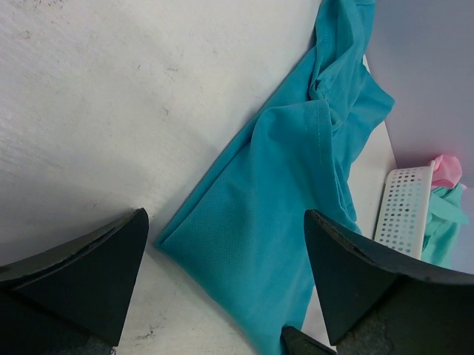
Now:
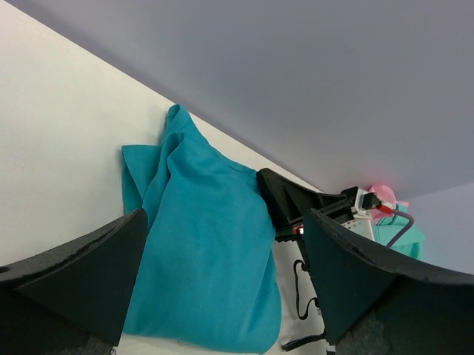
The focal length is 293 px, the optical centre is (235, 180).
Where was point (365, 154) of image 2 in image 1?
[468, 106]
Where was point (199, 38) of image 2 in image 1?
out of view
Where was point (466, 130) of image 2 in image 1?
out of view
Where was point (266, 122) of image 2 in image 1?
[402, 19]
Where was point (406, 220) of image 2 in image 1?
[458, 201]
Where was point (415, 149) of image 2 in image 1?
out of view
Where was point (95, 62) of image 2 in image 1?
out of view
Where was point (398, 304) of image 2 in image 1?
on the gripper
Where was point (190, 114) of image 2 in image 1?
out of view
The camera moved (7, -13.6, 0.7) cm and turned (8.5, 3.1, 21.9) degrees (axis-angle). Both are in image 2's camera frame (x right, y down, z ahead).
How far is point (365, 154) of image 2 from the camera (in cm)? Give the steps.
In image 1: (468, 106)
Lens distortion: small
With the camera's turn undone = (468, 106) rotated by (-8.5, -3.1, -21.9) degrees = (402, 80)
Parallax in y = 80 - 154 = -74 px
Pixels from centre = 80 - 180 = -100 px
Depth = (focal length × move down - pixels from centre × move ahead) / parallax = (293 × (-13.6) - (-100) × 0.7) / (-74) = (-3984.8 - (-70)) / (-74) = -3914.8 / (-74) = 52.9 cm
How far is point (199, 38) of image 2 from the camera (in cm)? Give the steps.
In image 1: out of view, so can't triangulate
Depth by eye ≈ 28.0 cm
